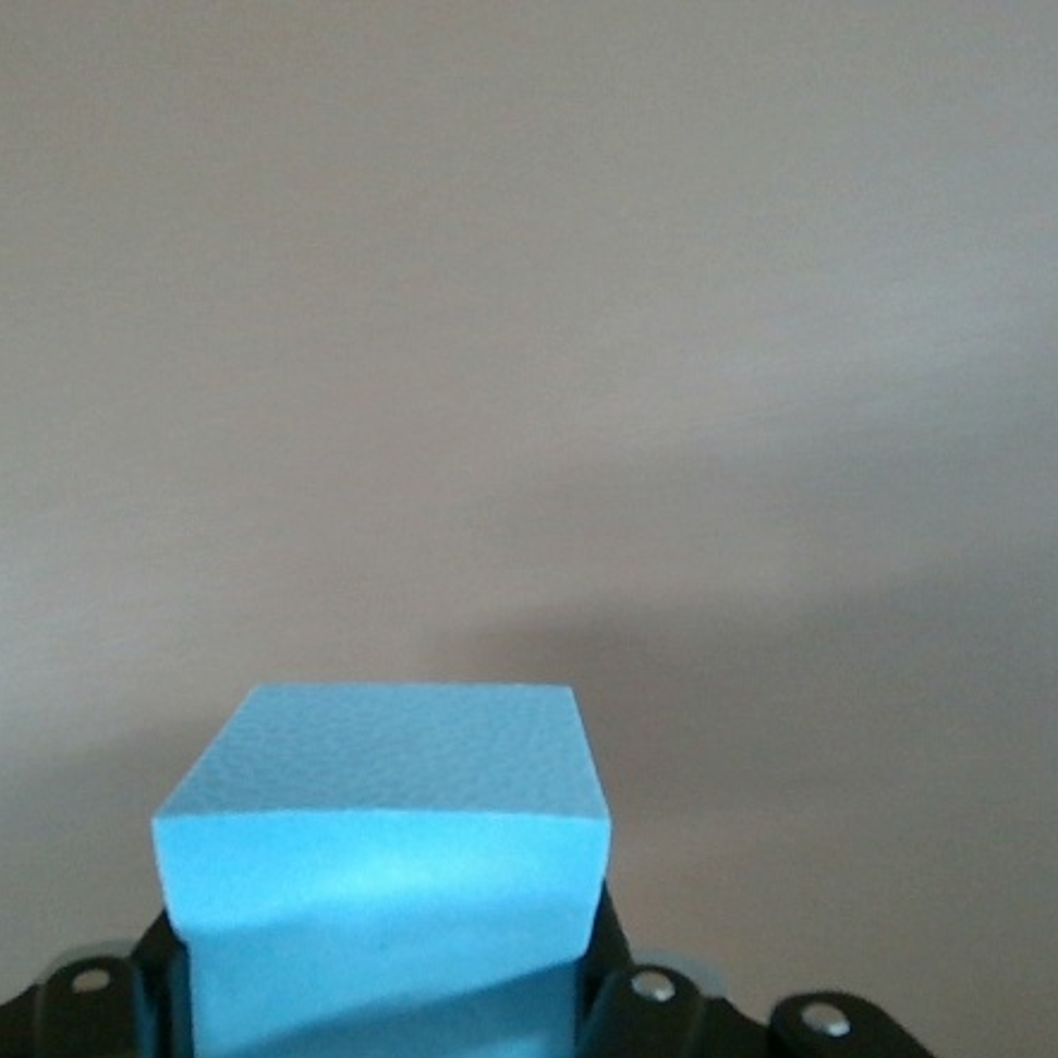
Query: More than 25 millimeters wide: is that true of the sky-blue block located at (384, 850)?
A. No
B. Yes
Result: B. Yes
